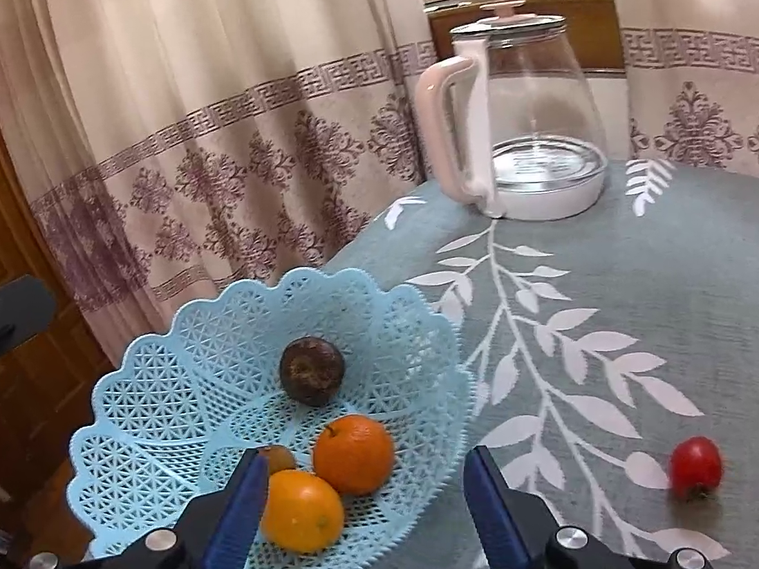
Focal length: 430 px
grip width for the dark brown round fruit - 1.6 inches
the dark brown round fruit camera distance - 9.8 inches
the red tomato located at (695, 467)–the dark brown round fruit located at (312, 370) distance - 8.3 inches
